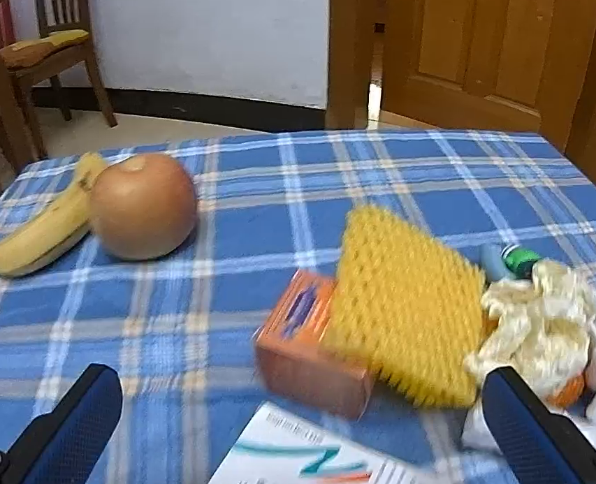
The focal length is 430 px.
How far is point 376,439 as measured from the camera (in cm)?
18.1

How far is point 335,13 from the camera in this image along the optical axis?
4.003ft

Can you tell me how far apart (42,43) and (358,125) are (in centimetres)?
127.2

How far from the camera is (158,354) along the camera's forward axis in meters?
0.217

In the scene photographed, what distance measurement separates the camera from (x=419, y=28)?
1.456 meters

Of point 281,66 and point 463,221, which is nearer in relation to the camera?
point 463,221

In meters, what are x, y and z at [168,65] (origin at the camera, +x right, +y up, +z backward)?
(-0.522, 0.711, -1.574)

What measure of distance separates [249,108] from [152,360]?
1482 millimetres

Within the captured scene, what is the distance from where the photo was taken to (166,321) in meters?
0.234

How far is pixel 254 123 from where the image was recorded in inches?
63.46

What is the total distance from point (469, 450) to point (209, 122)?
168.4 cm

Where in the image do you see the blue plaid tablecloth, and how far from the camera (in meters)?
(185, 342), 0.224 meters

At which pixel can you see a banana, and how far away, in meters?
(38, 234), 0.255 meters

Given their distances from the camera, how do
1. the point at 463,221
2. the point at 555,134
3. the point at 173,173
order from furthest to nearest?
the point at 555,134 > the point at 463,221 > the point at 173,173

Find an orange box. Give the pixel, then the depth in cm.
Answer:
(307, 353), 17.0 cm

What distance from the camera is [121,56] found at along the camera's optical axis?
161.0 centimetres

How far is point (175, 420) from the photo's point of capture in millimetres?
188

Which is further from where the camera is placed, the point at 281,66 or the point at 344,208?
the point at 281,66

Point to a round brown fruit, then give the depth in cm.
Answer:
[144,216], 24.3 cm

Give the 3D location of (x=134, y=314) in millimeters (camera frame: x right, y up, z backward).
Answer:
(-97, -43, -239)

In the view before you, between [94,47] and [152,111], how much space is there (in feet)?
1.355
